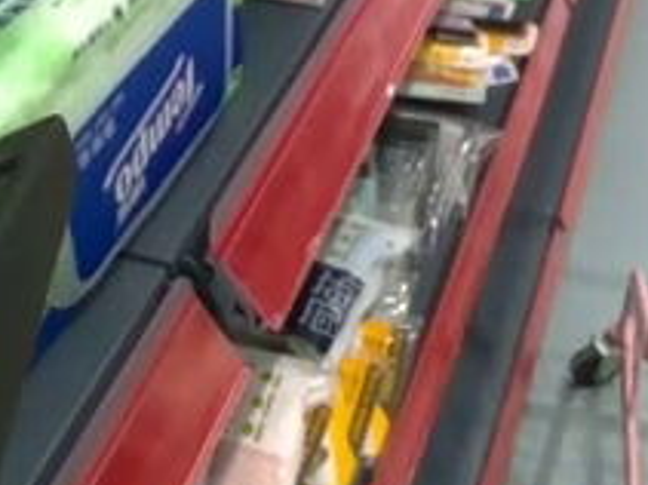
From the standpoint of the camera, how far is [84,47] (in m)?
0.266

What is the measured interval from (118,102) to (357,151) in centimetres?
14.4

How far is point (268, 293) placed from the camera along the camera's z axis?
351 millimetres

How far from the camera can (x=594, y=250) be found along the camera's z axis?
150.4 cm

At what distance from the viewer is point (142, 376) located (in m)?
0.308

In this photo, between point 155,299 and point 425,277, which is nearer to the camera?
point 155,299

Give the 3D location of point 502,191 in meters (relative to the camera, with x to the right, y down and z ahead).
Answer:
(0.172, -0.048, 0.970)

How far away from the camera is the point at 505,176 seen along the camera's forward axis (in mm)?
980

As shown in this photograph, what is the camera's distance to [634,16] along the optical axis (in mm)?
1847

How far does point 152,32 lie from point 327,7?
15.2cm

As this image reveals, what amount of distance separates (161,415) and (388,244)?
19.11 inches

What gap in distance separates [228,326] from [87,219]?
0.244ft

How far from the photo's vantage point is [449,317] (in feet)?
2.811

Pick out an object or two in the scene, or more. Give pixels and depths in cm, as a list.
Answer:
- green wipes pack [23,53]: 25.5 cm

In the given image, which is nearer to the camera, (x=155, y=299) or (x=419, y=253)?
(x=155, y=299)

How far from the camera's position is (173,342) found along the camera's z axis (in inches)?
12.47

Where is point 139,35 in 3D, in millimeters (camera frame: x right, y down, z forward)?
(-51, -58, 285)
